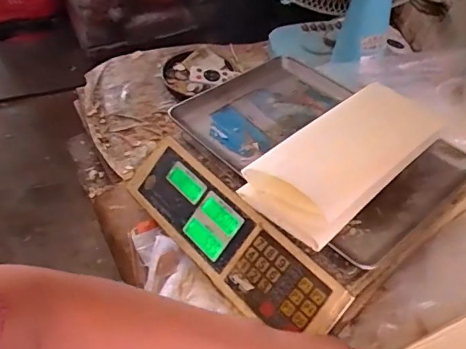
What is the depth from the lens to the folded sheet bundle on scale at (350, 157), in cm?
51.7
